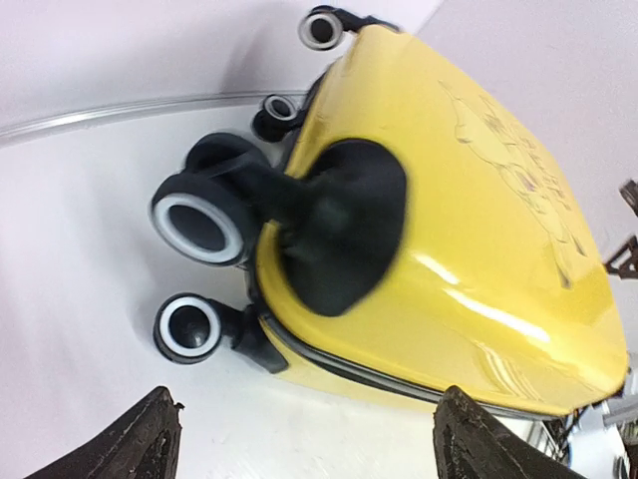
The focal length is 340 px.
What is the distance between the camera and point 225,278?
326 mm

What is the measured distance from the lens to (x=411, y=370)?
20.2cm

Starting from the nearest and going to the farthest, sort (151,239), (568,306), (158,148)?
1. (568,306)
2. (151,239)
3. (158,148)

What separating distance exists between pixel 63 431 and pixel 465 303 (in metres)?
0.291

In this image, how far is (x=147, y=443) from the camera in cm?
7.2

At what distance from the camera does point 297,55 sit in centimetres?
54.1

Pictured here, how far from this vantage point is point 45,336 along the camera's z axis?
211 millimetres

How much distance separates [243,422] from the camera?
0.259 meters

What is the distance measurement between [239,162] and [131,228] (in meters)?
0.209

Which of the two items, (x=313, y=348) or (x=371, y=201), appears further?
(x=313, y=348)

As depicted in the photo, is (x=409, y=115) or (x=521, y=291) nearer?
(x=521, y=291)

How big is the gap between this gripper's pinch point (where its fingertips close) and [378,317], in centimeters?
8.5

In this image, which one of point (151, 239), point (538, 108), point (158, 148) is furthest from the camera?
point (538, 108)

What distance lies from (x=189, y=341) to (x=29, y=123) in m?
0.344

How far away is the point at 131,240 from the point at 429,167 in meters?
0.268

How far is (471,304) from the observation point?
15.9 centimetres

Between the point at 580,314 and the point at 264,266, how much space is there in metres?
0.239

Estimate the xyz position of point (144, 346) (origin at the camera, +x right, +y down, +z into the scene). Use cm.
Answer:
(-14.0, 9.4, 25.3)

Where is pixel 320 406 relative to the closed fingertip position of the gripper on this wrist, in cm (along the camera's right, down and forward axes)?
(1.0, 11.3, 20.7)

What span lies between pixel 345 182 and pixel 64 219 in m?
0.276

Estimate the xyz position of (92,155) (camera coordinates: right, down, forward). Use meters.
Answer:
(-0.243, -0.088, 0.319)

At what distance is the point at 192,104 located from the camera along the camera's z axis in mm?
451

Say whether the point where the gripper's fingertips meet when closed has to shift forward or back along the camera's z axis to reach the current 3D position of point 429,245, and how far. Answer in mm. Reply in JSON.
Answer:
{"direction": "forward", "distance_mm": 61}

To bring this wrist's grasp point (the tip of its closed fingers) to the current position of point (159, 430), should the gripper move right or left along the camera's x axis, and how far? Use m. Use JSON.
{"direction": "left", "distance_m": 0.042}

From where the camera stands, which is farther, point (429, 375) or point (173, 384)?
point (173, 384)

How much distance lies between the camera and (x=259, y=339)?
24.3 centimetres

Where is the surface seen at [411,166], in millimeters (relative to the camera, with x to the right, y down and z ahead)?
(54, -37, 177)
